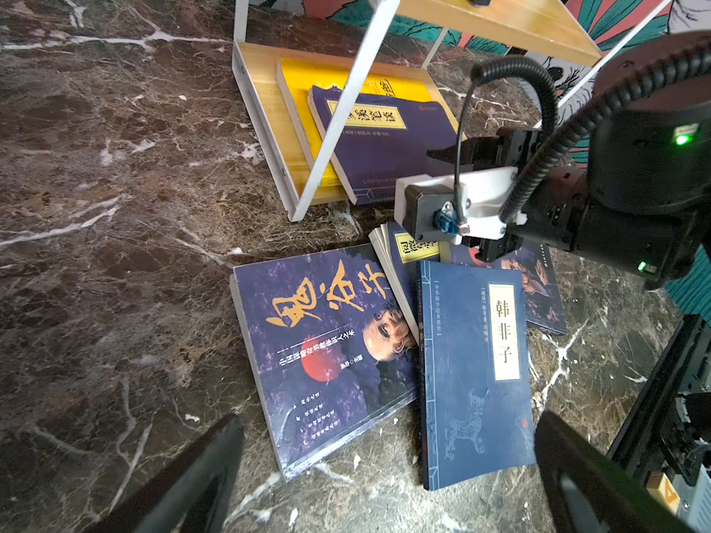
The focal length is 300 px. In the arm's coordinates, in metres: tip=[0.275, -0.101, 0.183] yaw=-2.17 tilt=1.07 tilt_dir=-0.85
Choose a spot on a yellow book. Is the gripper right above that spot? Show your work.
Yellow book: at (301, 78)
Going straight down, the gripper lands at: (294, 443)
Error right in the picture ≈ -0.047 m, ignoring height (the point only appears right of the landing spot because of the viewpoint)
Error up in the picture ≈ 0.314 m
Picture right, in the arm's axes = (cos(yaw), sin(yaw)) = (cos(-2.17), sin(-2.17)) = (-0.564, -0.826)
Picture up, in the arm's axes = (-sin(yaw), cos(yaw)) = (0.826, -0.564)
Move = error right * picture right + error up * picture up = -0.047 * (-0.564, -0.826) + 0.314 * (0.826, -0.564) = (0.286, -0.138) m
Target = tip + move = (0.275, -0.101) + (0.286, -0.138) = (0.561, -0.239) m
Length of the move = sqrt(0.286^2 + (-0.138)^2) = 0.318 m
Lined up (within 0.02 m)? 0.318 >= 0.02, so no
